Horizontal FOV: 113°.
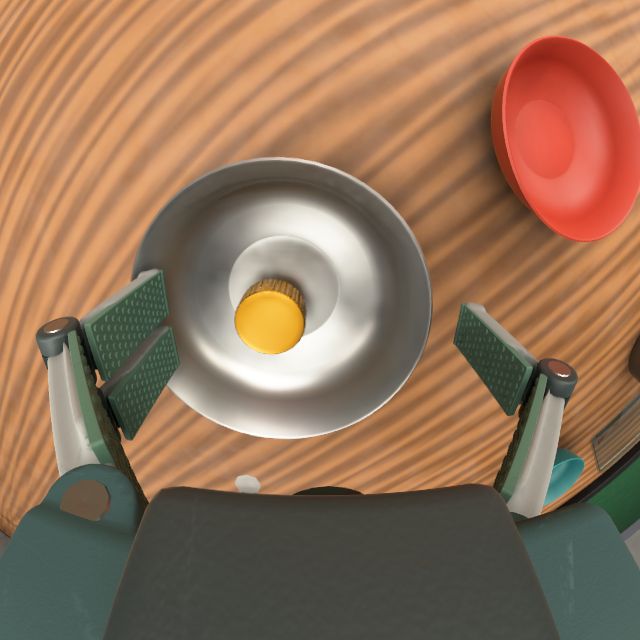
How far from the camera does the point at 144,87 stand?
159 millimetres

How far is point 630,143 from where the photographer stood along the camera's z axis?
13.3 cm

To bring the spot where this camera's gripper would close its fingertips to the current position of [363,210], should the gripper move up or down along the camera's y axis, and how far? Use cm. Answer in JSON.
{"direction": "up", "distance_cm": 6.0}

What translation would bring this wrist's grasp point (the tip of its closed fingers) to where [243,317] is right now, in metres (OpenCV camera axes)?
(-0.046, -0.002, 0.026)

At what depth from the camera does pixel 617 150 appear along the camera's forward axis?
0.146 metres

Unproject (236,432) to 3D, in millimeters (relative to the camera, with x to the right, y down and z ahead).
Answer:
(-78, 105, 285)

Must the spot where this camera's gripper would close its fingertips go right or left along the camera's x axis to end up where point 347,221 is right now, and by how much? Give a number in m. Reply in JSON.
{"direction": "right", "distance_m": 0.019}

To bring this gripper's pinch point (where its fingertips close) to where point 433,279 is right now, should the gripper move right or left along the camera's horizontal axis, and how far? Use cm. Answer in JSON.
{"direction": "right", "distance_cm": 8.4}

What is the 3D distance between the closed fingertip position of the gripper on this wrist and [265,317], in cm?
4.1

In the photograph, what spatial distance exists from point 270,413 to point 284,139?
0.182m

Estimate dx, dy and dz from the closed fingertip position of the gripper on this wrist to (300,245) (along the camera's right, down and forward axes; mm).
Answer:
(-10, -49, 29)

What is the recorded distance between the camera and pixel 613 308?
236 mm

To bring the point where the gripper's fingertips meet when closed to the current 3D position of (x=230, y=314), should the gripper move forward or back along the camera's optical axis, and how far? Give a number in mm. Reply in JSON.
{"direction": "forward", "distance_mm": 48}

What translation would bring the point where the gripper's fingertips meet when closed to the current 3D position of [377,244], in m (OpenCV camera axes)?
(0.037, -0.046, 0.013)

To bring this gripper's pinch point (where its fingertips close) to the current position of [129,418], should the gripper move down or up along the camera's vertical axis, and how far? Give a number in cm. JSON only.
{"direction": "down", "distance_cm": 4.3}

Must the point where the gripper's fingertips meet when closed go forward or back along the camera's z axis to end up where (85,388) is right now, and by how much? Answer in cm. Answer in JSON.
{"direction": "back", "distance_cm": 10.8}

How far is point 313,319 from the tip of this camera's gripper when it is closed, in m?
0.052

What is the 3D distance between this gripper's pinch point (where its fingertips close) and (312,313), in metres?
0.051

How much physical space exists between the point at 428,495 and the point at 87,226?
27.1cm

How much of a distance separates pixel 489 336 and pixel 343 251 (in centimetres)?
10.4
